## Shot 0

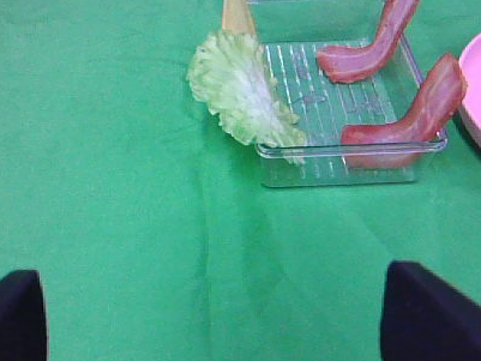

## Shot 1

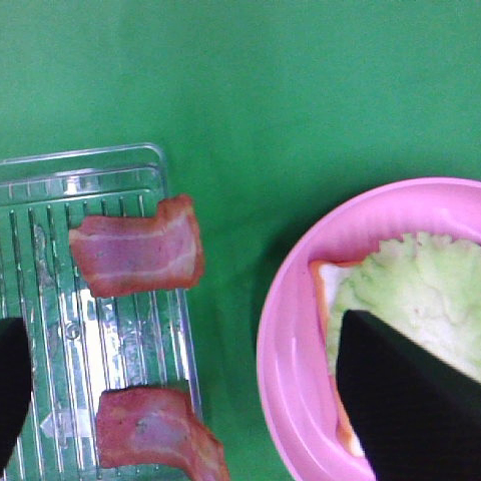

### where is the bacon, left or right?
left

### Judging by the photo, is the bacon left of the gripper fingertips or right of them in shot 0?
right

